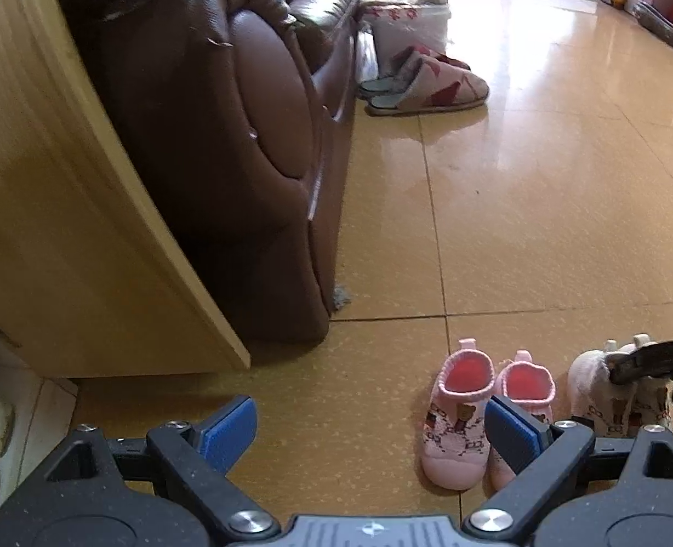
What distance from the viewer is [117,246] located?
9.39 inches

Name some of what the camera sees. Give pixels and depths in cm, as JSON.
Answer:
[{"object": "floor", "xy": [567, 184], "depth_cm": 57.3}]

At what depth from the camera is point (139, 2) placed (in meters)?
0.166

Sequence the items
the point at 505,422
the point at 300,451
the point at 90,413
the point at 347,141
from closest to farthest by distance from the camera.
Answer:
the point at 505,422, the point at 300,451, the point at 90,413, the point at 347,141

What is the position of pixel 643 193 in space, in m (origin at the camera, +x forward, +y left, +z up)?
(0.539, -0.508, 0.145)

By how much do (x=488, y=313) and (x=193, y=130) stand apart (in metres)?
0.370

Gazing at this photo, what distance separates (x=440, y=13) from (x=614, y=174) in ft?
1.643

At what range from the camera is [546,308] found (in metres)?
0.440

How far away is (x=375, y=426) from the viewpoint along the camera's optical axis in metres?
0.390

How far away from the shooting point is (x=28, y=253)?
234mm

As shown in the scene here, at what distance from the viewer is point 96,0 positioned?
0.154 m

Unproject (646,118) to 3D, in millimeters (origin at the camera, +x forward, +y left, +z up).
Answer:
(688, -689, 370)

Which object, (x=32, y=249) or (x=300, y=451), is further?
(x=300, y=451)

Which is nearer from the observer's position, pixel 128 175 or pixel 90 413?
pixel 128 175

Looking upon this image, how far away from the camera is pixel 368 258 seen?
0.530m

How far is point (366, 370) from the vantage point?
1.413 ft

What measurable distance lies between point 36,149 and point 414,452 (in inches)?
15.42

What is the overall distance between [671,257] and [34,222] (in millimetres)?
720
